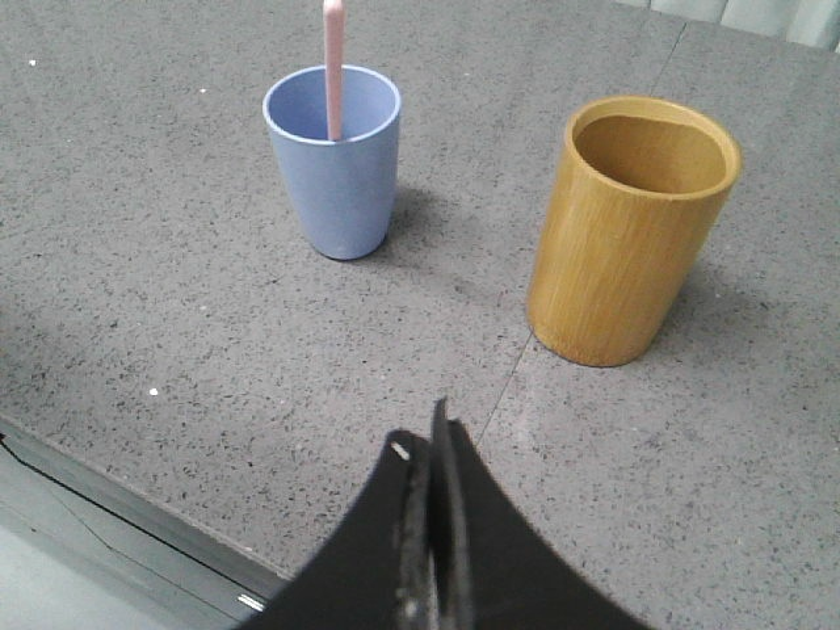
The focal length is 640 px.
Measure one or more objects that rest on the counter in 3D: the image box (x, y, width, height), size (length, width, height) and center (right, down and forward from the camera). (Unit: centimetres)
1. yellow cup: [528, 96, 214, 270]; [7.9, 7.7, 13.0]; [10.8, -3.8, 35.5] cm

